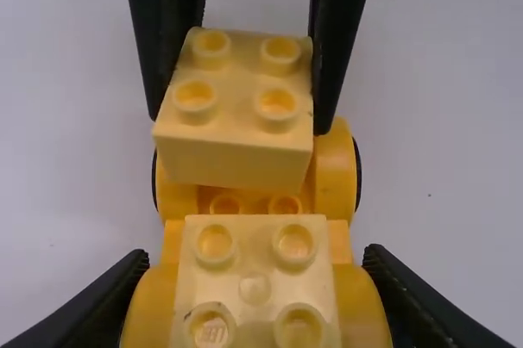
how far is the studded yellow brick seen at (232, 128) away from the gripper tips
Reply in plain English. -> It's 1.7 inches.
How far do the arm's fingertips sit from the small yellow block seen at (255, 287)? Reply in plain English. -> That's about 1.2 inches.
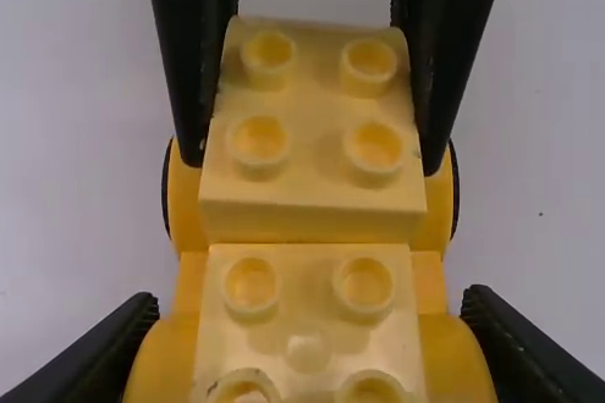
how far is the small yellow block seen at (309, 335) away from the gripper tips
Reply in plain English. -> It's 1.0 inches.
How far do the arm's fingertips sit from the pale yellow block seen at (312, 156)? Reply in plain English. -> That's about 1.5 inches.
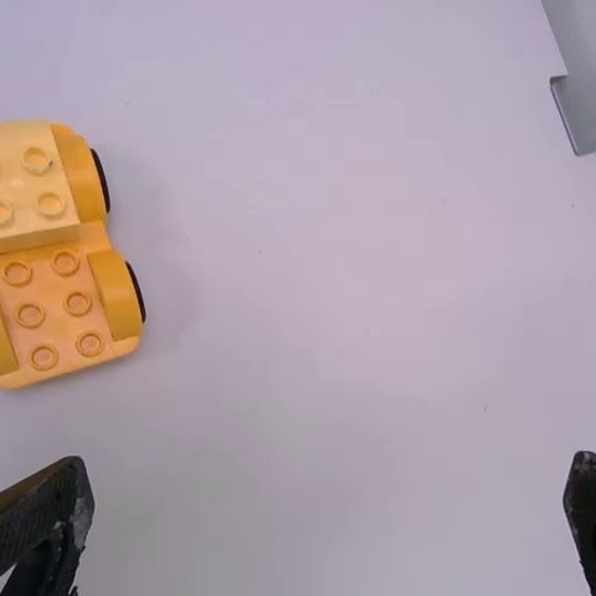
how far is the small yellow plastic block seen at (18, 198) away from the gripper tips
Reply in plain English. -> It's 5.6 inches.
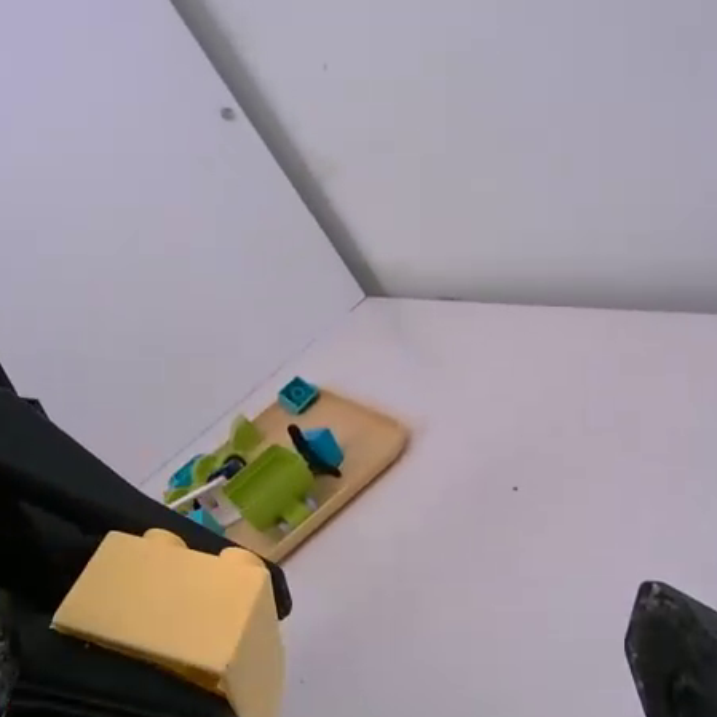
how far is the small yellow plastic block away from the gripper tips
Reply in plain English. -> It's 1.1 inches.
